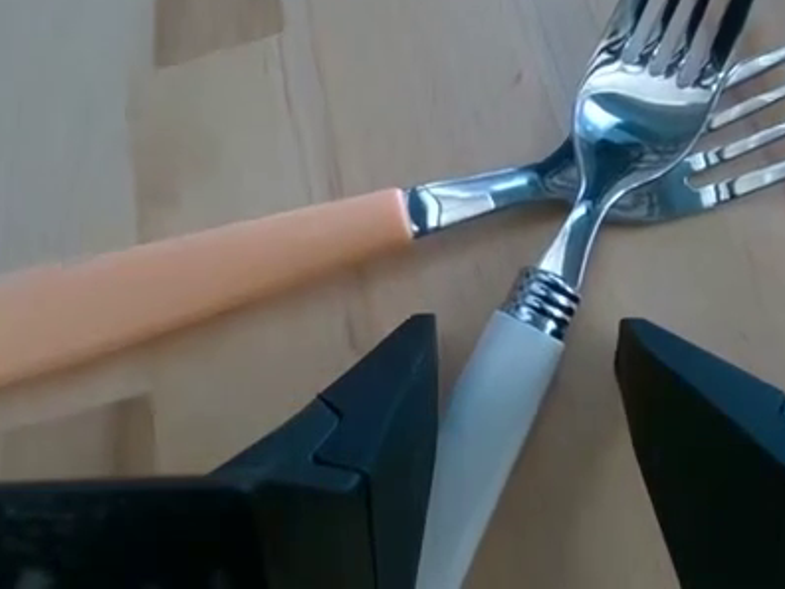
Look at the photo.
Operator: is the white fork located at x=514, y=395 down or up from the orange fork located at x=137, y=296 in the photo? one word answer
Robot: Down.
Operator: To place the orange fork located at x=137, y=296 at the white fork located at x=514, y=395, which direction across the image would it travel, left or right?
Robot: Right.
